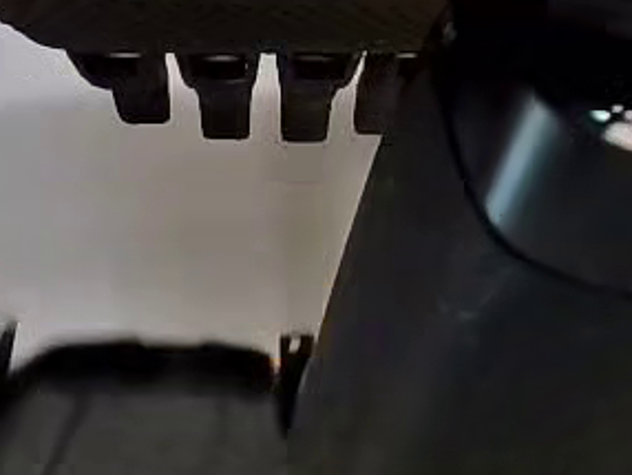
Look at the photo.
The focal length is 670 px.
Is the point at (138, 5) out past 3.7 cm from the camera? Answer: Yep
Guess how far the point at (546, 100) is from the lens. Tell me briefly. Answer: 6.2 cm, roughly.
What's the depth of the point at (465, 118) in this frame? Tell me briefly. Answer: About 6.8 cm.
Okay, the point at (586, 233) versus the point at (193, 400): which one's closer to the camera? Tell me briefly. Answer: The point at (586, 233) is the nearer one.
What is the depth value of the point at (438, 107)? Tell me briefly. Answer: It's 7.0 cm away.
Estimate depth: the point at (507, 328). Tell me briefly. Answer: Roughly 7.3 cm.
